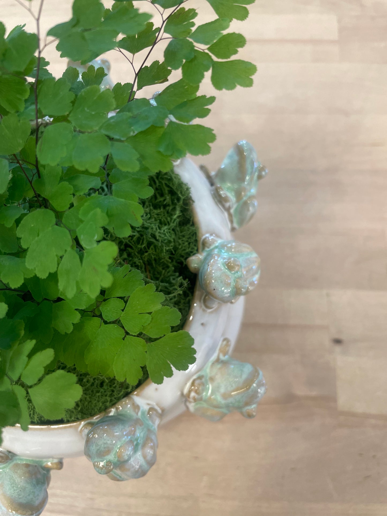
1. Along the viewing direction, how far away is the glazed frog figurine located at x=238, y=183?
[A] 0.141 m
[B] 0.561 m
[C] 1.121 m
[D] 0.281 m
D
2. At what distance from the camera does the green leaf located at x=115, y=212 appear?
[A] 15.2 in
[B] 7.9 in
B
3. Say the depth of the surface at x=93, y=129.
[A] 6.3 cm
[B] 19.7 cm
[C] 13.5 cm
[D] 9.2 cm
B
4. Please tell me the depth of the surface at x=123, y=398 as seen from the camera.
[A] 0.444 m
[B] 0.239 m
B
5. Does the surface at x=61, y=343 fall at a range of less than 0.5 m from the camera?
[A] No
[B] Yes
B
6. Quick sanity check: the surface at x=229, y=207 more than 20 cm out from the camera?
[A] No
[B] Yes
B
